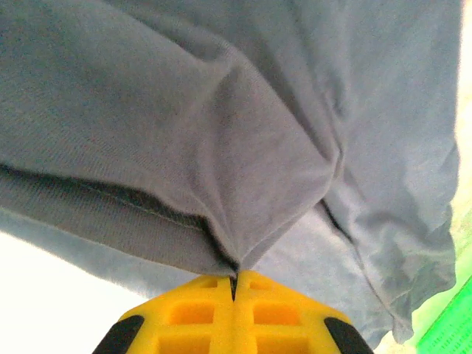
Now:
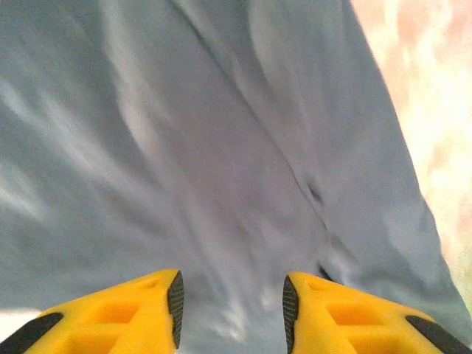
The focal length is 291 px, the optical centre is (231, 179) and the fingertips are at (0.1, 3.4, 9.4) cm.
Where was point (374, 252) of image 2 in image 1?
[388, 192]
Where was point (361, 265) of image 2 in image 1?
[370, 206]
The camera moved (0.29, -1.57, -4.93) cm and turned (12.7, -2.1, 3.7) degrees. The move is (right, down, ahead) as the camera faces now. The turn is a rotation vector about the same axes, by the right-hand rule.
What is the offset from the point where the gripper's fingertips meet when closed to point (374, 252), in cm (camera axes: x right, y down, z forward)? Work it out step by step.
In image 1: (388, 192)
Lens distortion: small
Without the rotation = (388, 192) rotated by (-12.7, 2.1, -3.7) degrees = (410, 248)
Shift in x = 410 - 374 = 36 px
Pixels from centre = 410 - 231 = 179 px
Depth = (focal length · move right - pixels from centre · move ahead) / shift = (291 · 0.29 - 179 · (-4.93)) / 36 = (84.39 - (-882.47)) / 36 = 966.86 / 36 = 26.9 cm
Right of the camera ≈ 13.3 cm
Down from the camera ≈ 6.8 cm
From the fingertips = (right, down, depth) - fingertips = (13.3, 6.8, 26.9) - (0.1, 3.4, 9.4) = (13.2, 3.4, 17.5) cm
Is that point where the fingertips would close? no
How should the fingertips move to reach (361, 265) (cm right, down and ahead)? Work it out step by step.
In image 1: (370, 206)
Lens distortion: small
Without the rotation = (370, 206) rotated by (-12.7, 2.1, -3.7) degrees = (394, 264)
Shift in x = 394 - 361 = 33 px
Pixels from centre = 394 - 231 = 163 px
Depth = (focal length · move right - pixels from centre · move ahead) / shift = (291 · 0.29 - 163 · (-4.93)) / 33 = (84.39 - (-803.59)) / 33 = 887.98 / 33 = 26.9 cm
Right of the camera ≈ 12.2 cm
Down from the camera ≈ 8.0 cm
From the fingertips = (right, down, depth) - fingertips = (12.2, 8.0, 26.9) - (0.1, 3.4, 9.4) = (12.1, 4.6, 17.5) cm
Is that point where the fingertips would close? no
